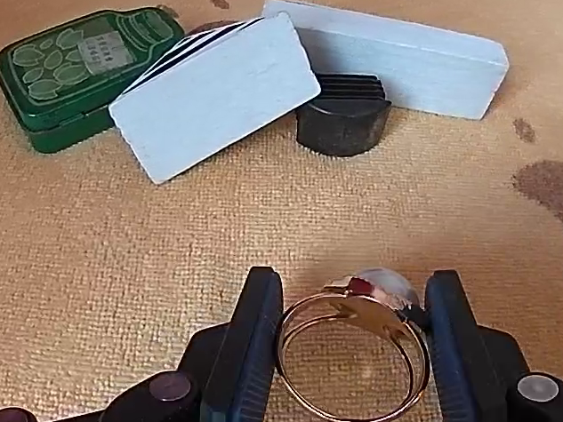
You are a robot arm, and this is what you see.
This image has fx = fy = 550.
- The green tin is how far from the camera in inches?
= 6.2
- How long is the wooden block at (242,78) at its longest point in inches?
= 2.3
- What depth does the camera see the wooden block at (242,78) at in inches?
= 6.2
